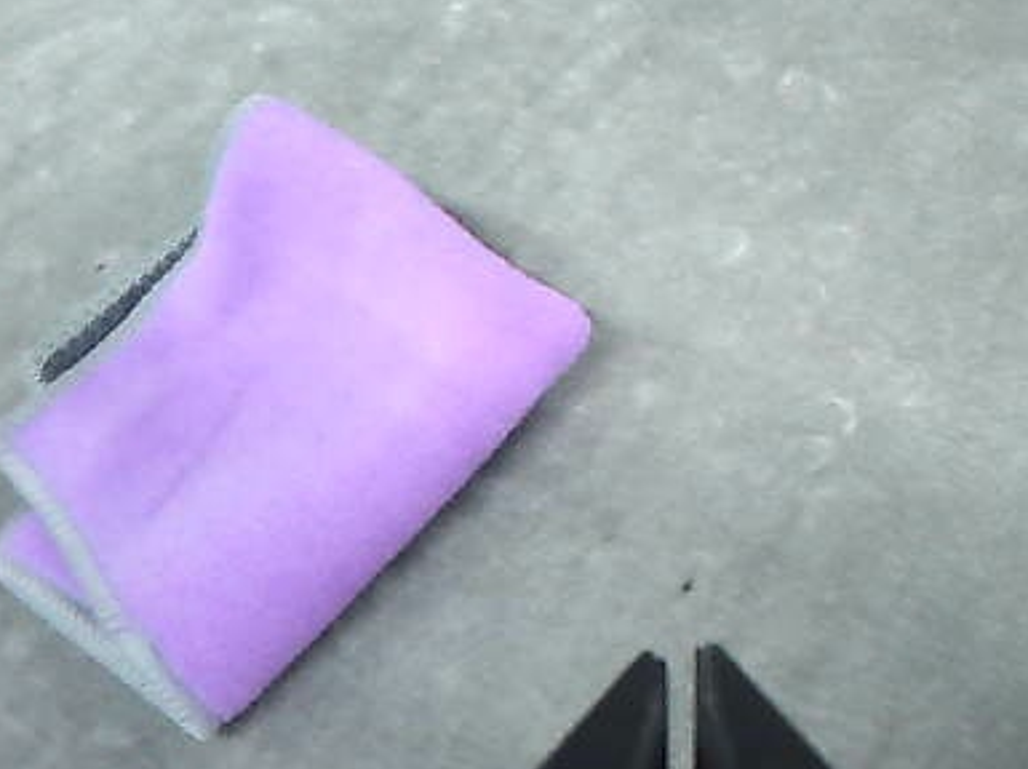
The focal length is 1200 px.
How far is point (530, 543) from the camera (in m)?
0.291
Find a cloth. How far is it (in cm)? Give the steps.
Position in the image: (271, 436)
Edge pixels: (59, 628), (434, 204)
Apparent size = √((434 - 59)² + (628 - 204)²) = 566 px
Real size ≈ 13.9 cm
Depth = focal length · real size / apparent size = 1200 · 13.9 / 566 = 29.5 cm
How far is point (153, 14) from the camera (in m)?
0.435
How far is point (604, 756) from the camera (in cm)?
9.9
